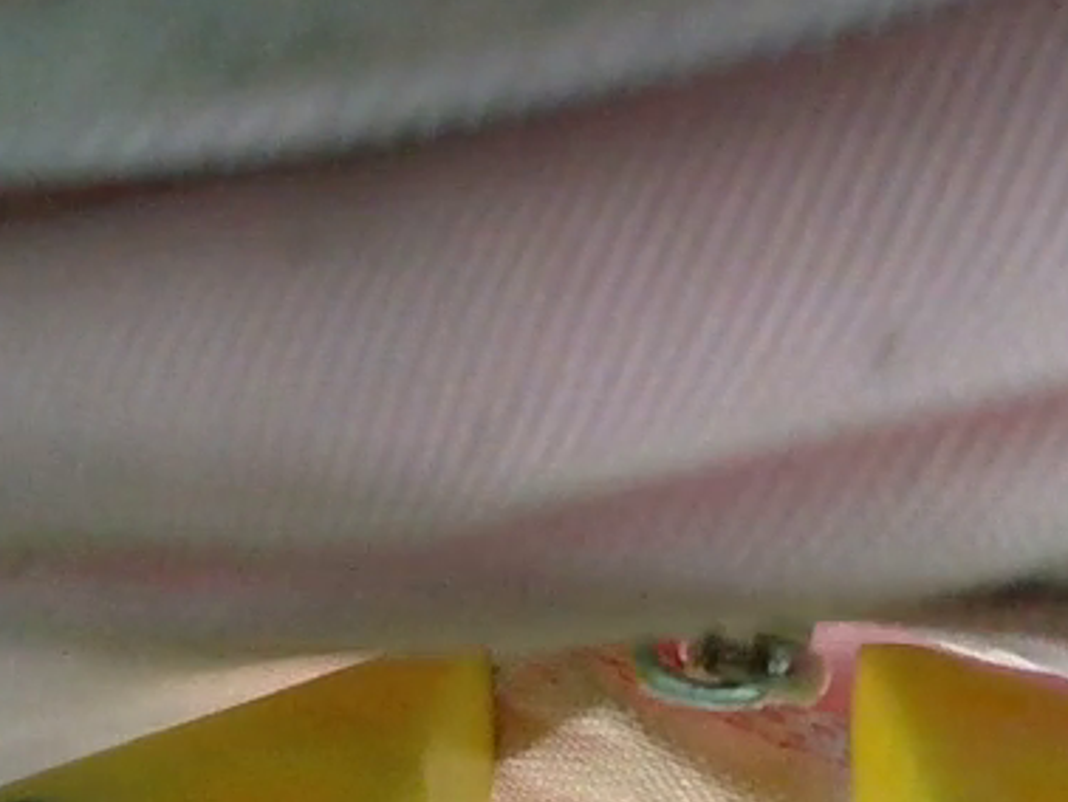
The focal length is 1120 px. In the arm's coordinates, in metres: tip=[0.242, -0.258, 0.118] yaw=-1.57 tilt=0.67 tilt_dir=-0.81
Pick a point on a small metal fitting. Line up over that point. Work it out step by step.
Small metal fitting: at (724, 662)
Where the gripper would land: (671, 697)
Gap right in the picture ≈ 0.000 m
Gap up in the picture ≈ 0.005 m
Picture right, in the arm's axes = (cos(yaw), sin(yaw)) = (cos(-1.57), sin(-1.57)) = (0.001, -1.000)
Picture up, in the arm's axes = (-sin(yaw), cos(yaw)) = (1.000, 0.001)
Move = gap right · picture right + gap up · picture up = 0.000 · (0.001, -1.000) + 0.005 · (1.000, 0.001) = (0.005, 0.000) m
Goal = tip + move = (0.242, -0.258) + (0.005, 0.000) = (0.247, -0.258) m
Distance to move = √(0.005² + 0.000²) = 0.005 m
Lined up before moving (within 0.02 m)? 0.005 < 0.02, so yes
